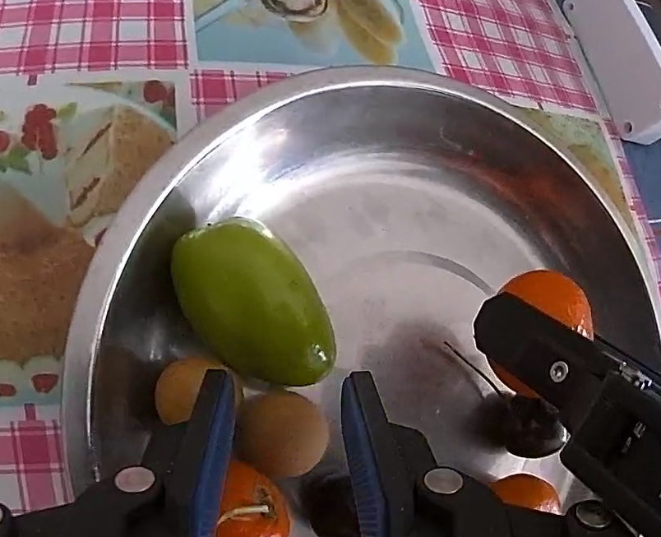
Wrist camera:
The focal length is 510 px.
1. What's the depth to the point at x=66, y=214? A rough figure will do.
15 cm.
2. Which of the point at x=395, y=312 and the point at x=639, y=127 is at the greater distance from the camera?
The point at x=639, y=127.
3. From where this photo was taken, how far away is the point at x=98, y=216? A rough figure will do.
15 cm.
4. I want to know how far the point at x=367, y=366 is from the camera. A rough figure will do.
17 cm.
5. Depth to the point at x=168, y=242, please. A rough figure will do.
14 cm.
6. Q: distance between the point at x=367, y=366 and the point at x=66, y=214? A rough figure will do.
12 cm.
